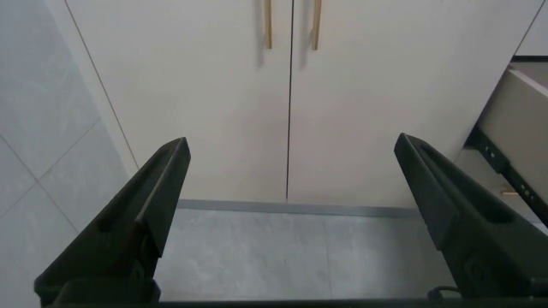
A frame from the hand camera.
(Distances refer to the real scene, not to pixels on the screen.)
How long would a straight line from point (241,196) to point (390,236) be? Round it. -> A string stretched from point (241,196) to point (390,236) would measure 0.46 m.
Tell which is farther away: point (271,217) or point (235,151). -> In terms of distance to the camera, between point (271,217) and point (235,151) the larger belongs to point (271,217).
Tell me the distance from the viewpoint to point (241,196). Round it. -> The z-distance from the camera to point (241,196) is 0.78 m.
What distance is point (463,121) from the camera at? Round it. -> From the look of it, point (463,121) is 0.57 m from the camera.
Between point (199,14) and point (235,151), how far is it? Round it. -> Going straight from point (235,151) to point (199,14) covers 0.31 m.
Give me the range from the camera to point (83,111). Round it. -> The distance from the camera to point (83,111) is 0.56 m.
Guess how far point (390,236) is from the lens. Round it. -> Measured from the camera, point (390,236) is 0.83 m away.
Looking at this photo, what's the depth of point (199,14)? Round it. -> The depth of point (199,14) is 0.46 m.
